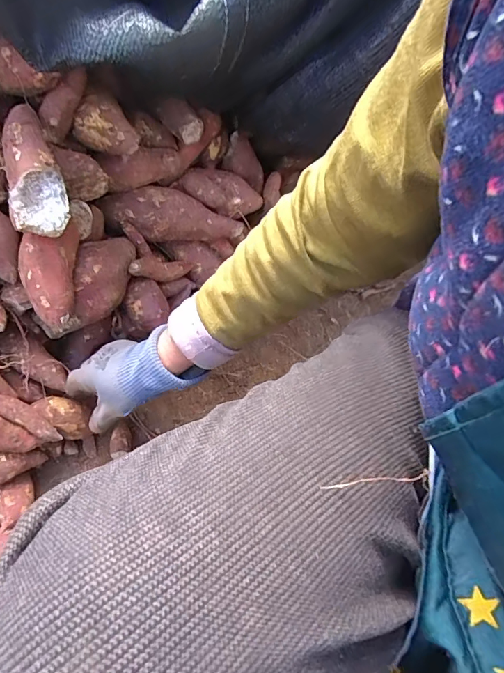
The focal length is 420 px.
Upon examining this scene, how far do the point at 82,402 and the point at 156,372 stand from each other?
16.4 cm

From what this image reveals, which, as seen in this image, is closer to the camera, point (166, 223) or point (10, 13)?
point (10, 13)

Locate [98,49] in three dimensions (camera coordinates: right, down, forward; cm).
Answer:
(-13.9, -25.0, 36.1)

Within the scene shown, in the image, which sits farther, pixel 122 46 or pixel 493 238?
pixel 122 46

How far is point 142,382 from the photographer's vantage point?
42.4cm

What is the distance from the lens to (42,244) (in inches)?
16.69

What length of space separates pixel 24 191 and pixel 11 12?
0.466 ft

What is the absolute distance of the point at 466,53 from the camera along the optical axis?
0.425 ft

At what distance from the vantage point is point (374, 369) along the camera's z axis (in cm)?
24.8

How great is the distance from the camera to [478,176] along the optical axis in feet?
0.416

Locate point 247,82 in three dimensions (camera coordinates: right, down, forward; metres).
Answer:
(-0.013, -0.274, 0.478)

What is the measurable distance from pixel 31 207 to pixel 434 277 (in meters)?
0.373

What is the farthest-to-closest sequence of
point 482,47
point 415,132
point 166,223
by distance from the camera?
point 166,223, point 415,132, point 482,47

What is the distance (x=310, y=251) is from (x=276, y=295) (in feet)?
0.164

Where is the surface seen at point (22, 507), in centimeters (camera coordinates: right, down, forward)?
(-27.0, 20.0, 43.4)

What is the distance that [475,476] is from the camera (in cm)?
16.2

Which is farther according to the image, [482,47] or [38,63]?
[38,63]

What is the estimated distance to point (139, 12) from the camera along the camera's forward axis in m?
0.372

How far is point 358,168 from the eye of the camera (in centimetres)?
26.2

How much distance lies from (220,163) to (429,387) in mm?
574

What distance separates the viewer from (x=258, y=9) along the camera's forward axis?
392mm

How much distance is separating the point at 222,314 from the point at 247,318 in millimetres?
23

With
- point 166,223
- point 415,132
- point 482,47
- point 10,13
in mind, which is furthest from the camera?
point 166,223
